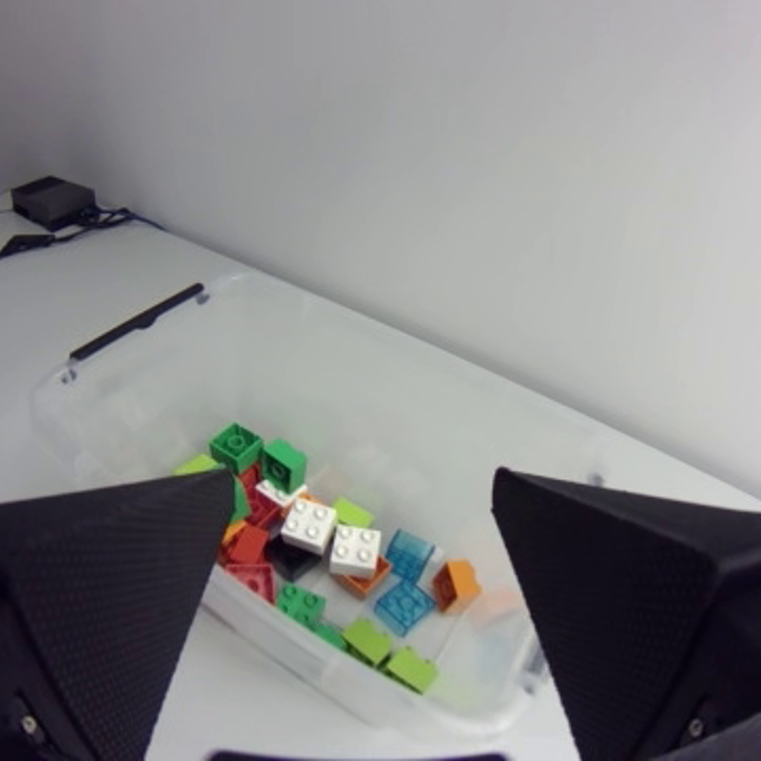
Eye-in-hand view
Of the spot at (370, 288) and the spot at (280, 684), the spot at (370, 288) is higher.
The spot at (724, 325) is 0.166 meters above the table.
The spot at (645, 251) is 0.203 meters above the table.
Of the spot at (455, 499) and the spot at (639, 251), the spot at (455, 499) is lower.
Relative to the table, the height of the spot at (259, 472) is 0.031 meters.
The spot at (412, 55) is 0.337 meters above the table.
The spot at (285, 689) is 0.000 meters above the table.
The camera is 0.342 meters above the table.
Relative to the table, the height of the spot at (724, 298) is 0.193 meters.
